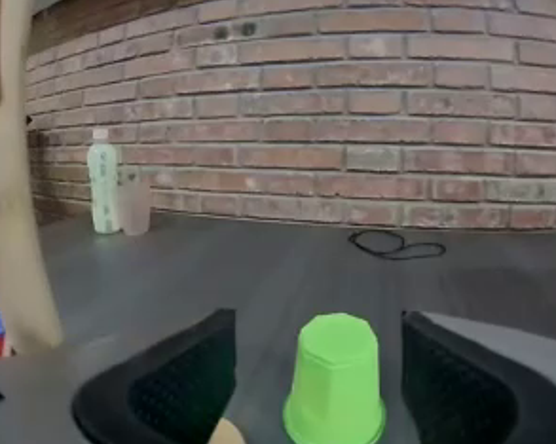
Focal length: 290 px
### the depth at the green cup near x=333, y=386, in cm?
16.5 centimeters.

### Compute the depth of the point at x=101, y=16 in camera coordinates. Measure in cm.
67.1 centimeters.

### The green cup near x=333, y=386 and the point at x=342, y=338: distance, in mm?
29 millimeters.

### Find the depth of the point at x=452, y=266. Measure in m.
0.402 meters.

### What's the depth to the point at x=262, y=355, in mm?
267 millimeters.

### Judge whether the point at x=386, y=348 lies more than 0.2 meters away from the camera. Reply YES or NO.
YES.

